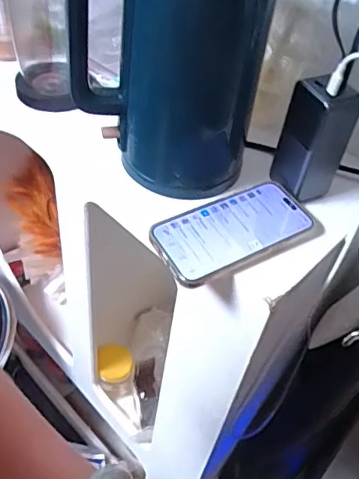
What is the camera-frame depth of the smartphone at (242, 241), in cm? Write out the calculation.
Edges: (163, 261), (297, 202)
Real size across the line of sight ≈ 14.5 cm
Apparent size = √((297 − 163)² + (261 − 202)²) = 146 px
Focal length ≈ 490 px
Distance from the camera = focal length × real size / apparent size = 490 × 14.5 / 146 = 48.7 cm
